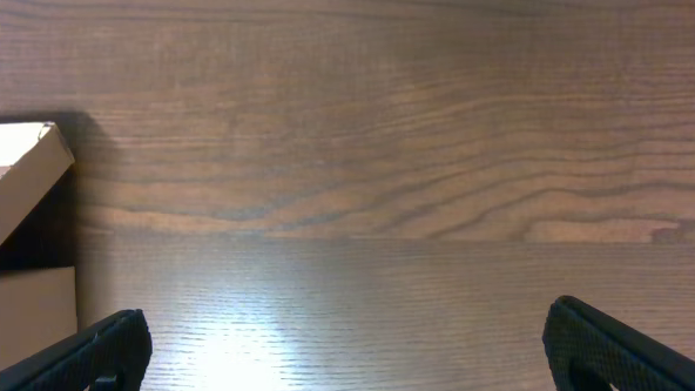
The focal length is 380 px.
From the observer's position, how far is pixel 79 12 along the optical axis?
1.141 ft

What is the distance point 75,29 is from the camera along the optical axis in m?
0.348

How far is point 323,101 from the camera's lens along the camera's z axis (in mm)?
336

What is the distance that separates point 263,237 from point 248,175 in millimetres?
57

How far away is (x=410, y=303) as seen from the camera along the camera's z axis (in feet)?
1.070

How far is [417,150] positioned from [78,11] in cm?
34.2

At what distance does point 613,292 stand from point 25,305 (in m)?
0.472

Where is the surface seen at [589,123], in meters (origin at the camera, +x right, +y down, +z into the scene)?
(0.204, -0.060, 0.326)

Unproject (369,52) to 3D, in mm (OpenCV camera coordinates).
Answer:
(19, -126, 336)

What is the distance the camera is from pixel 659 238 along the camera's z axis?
1.050 ft

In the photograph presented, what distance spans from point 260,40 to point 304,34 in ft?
0.134

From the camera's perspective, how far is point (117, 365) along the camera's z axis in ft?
0.242

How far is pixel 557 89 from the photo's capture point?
328 millimetres

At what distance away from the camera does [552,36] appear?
0.330 meters

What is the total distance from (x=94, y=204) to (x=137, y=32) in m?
0.165

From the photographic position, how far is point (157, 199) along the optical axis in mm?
339

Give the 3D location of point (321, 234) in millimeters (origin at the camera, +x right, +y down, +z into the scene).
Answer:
(-23, 34, 332)

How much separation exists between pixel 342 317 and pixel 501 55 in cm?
26.4
